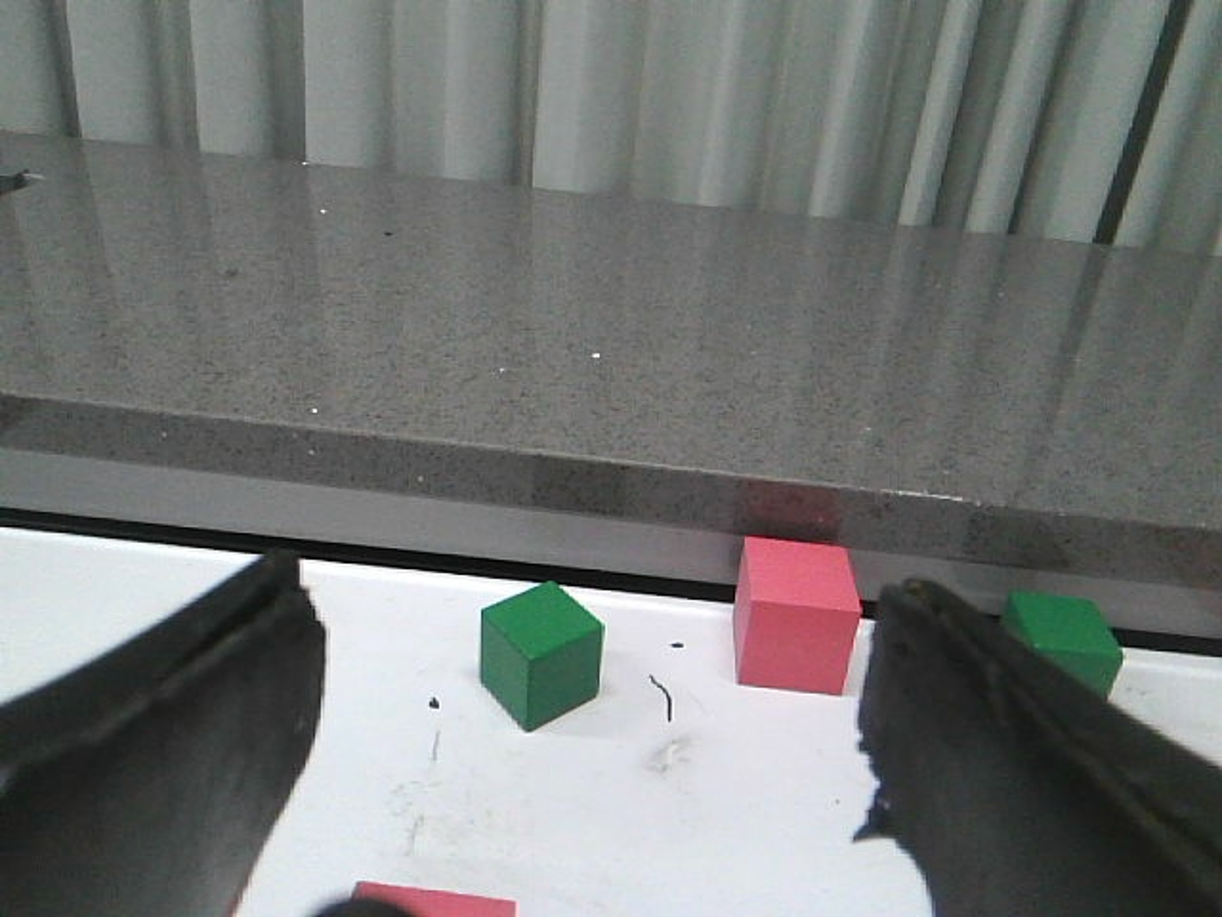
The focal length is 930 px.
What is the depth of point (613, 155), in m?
1.13
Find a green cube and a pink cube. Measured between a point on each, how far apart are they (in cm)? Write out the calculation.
Green cube: at (541, 640), depth ≈ 47.9 cm
Pink cube: at (795, 600), depth ≈ 50.7 cm
Gap across the image ≈ 13.6 cm
Depth gap = 50.7 - 47.9 = 2.8 cm
Straight-line distance = sqrt(gap across the image^2 + depth gap^2) = sqrt(13.6^2 + 2.8^2) = 13.9 cm
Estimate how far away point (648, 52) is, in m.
1.08
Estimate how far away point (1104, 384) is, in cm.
72.0
